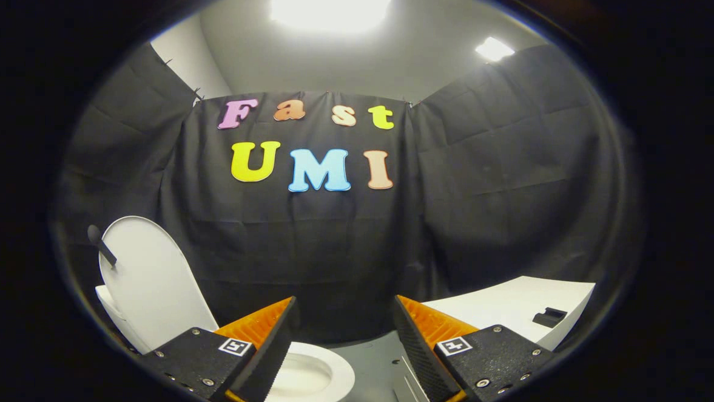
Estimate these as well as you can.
depth to the spot at pixel x=360, y=158 - 116.8 centimeters
spatial distance the spot at pixel x=286, y=126 to the spot at pixel x=360, y=158 - 52.1 centimeters
the spot at pixel x=210, y=272/the spot at pixel x=286, y=126 closer to camera - the spot at pixel x=210, y=272
Distance (the spot at pixel x=266, y=146, the spot at pixel x=224, y=89) - 165.6 centimeters
the spot at pixel x=224, y=89 depth value - 159.0 centimeters
